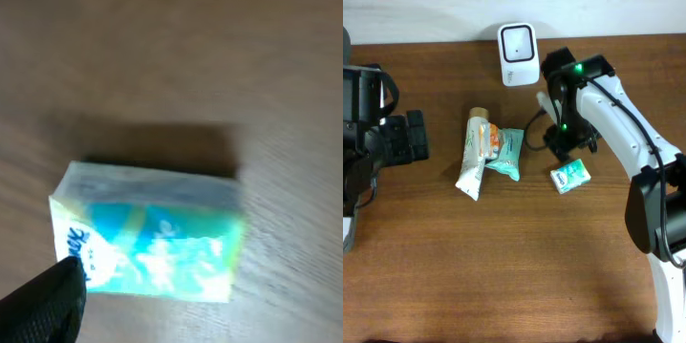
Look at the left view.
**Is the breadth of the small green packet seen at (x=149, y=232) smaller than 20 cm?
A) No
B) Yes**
B

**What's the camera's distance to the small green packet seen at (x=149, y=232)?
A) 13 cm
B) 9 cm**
A

